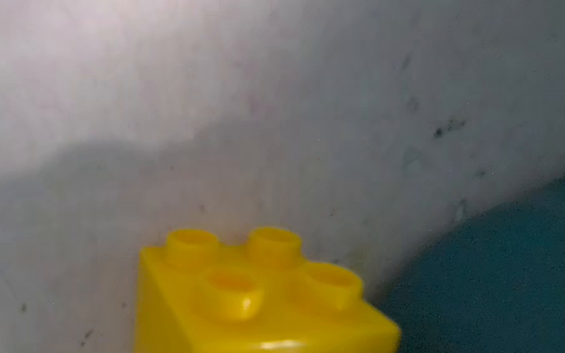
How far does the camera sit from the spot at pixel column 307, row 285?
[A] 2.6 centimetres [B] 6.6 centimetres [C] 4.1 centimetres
[B] 6.6 centimetres
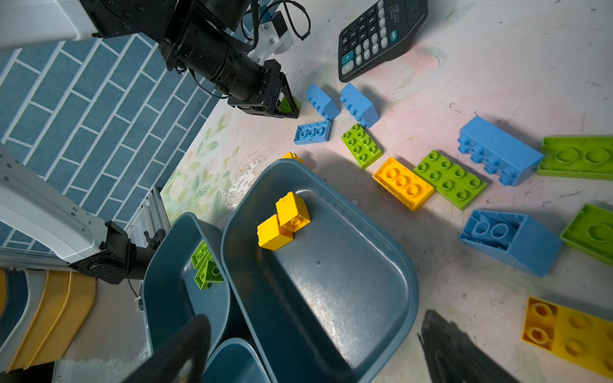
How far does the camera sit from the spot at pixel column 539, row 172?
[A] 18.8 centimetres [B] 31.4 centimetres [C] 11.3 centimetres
[A] 18.8 centimetres
